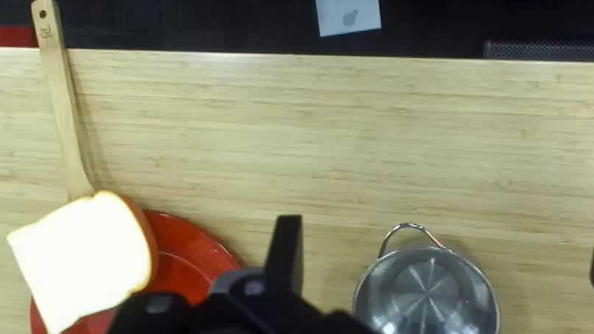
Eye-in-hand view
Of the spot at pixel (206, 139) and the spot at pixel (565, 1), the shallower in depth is the spot at pixel (206, 139).
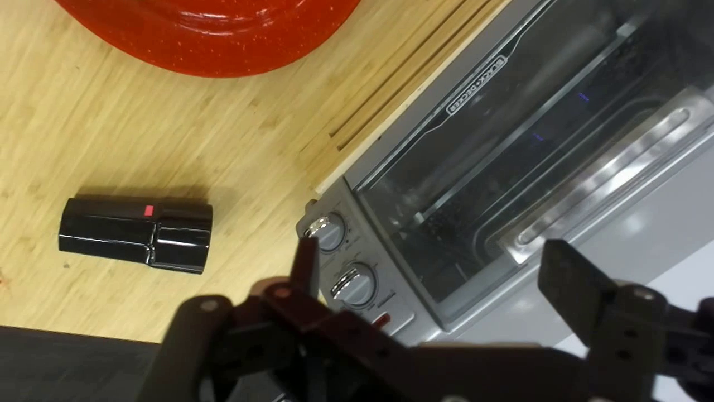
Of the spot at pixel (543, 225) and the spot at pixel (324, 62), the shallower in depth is the spot at pixel (543, 225).
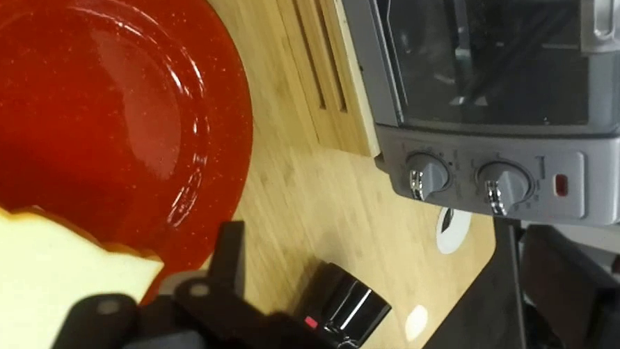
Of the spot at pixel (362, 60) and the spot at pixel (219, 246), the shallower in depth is the spot at pixel (219, 246).
